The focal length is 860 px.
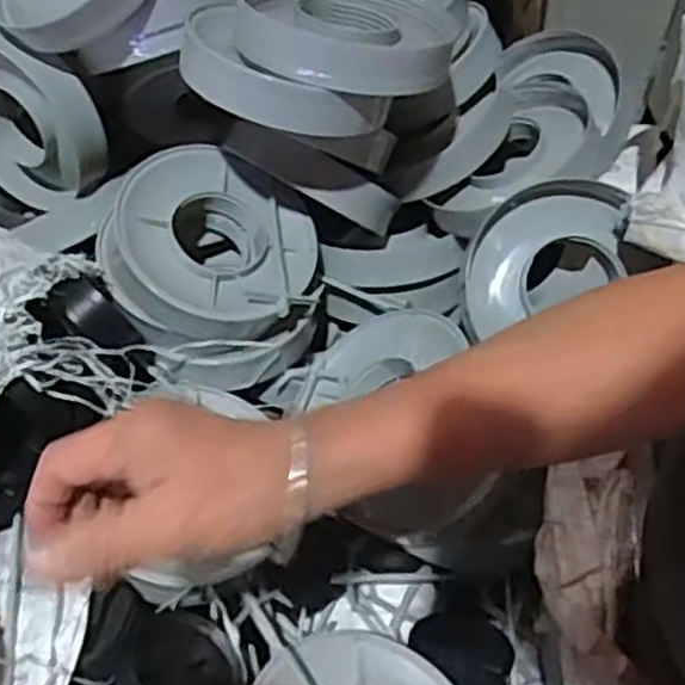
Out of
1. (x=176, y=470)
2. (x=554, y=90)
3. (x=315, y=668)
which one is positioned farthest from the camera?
(x=554, y=90)

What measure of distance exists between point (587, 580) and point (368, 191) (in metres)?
0.315

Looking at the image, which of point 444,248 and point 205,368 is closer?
point 205,368

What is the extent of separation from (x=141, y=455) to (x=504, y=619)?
41.3 cm

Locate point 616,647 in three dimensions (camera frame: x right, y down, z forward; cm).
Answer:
(15.3, 16.8, 49.4)

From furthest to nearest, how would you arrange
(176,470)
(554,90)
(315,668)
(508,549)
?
1. (554,90)
2. (508,549)
3. (315,668)
4. (176,470)

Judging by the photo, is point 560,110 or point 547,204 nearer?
point 547,204

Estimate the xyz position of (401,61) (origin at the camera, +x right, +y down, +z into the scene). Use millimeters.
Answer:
(39, -184, 543)

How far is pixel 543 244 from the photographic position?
2.002 feet

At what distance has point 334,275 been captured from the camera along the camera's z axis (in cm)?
71.4

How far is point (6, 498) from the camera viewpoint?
0.541 meters

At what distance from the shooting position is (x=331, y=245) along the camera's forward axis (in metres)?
0.718

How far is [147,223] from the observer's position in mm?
641

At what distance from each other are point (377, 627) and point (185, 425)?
39.7cm

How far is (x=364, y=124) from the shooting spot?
574 millimetres

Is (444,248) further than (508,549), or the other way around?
(444,248)

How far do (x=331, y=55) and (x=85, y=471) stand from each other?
1.002ft

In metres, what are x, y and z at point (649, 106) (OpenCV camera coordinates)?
(0.368, -0.282, 0.995)

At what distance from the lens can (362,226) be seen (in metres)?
0.689

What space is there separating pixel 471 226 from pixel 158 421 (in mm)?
403

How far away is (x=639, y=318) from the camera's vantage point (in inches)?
13.96

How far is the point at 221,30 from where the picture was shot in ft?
2.063

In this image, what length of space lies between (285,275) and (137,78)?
0.210 metres
